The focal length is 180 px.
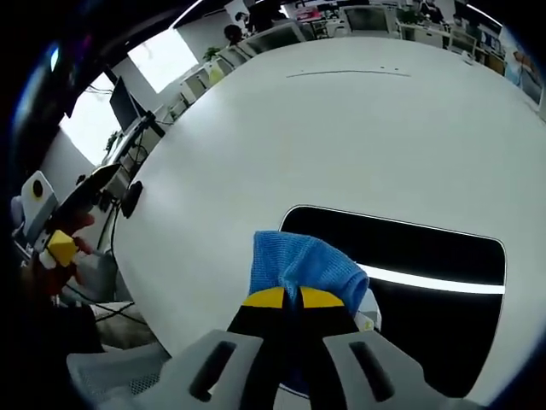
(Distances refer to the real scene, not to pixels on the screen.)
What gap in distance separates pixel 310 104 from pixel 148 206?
382 mm

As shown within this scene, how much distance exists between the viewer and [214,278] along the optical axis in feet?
0.56

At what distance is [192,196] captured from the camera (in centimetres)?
25.1

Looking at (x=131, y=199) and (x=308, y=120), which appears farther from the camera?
(x=131, y=199)

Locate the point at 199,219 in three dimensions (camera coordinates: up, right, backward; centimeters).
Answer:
(-1.4, -10.9, -22.1)

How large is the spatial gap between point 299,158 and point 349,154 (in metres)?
0.06

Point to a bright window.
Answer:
[162, 57]

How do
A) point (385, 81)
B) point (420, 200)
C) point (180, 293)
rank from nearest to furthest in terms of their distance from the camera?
point (420, 200), point (180, 293), point (385, 81)

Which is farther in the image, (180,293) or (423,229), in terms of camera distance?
(180,293)

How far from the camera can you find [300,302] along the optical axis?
0.303ft

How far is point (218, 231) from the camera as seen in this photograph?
0.20 meters

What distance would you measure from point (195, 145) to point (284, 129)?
0.22 metres

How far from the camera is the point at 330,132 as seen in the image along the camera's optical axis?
21.0 cm

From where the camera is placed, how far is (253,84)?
42.8cm

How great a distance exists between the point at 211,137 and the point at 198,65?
524.2 cm

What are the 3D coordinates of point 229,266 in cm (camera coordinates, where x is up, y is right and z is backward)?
(-5.9, -5.3, -16.9)

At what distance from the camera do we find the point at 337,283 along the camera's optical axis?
10.5cm

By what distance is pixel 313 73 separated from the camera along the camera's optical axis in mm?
339
